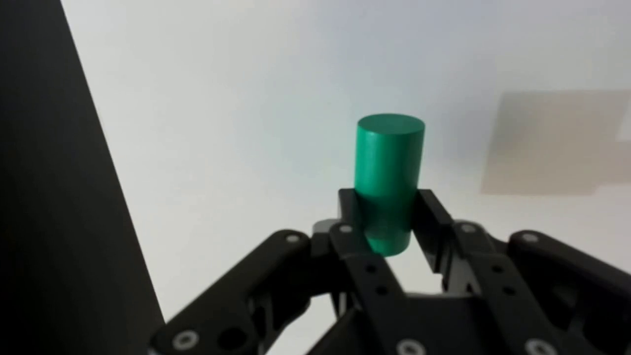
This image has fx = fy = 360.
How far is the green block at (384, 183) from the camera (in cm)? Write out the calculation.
Real size ≈ 2.7 cm
Edge pixels: (354, 180), (417, 187)
Size in pixels = sqrt((417 - 354)^2 + (187 - 180)^2) = 63 px
Distance = focal length * real size / size in pixels = 360 * 2.7 / 63 = 15.4 cm
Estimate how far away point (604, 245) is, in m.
0.221
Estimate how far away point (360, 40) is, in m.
0.182
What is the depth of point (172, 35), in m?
0.190
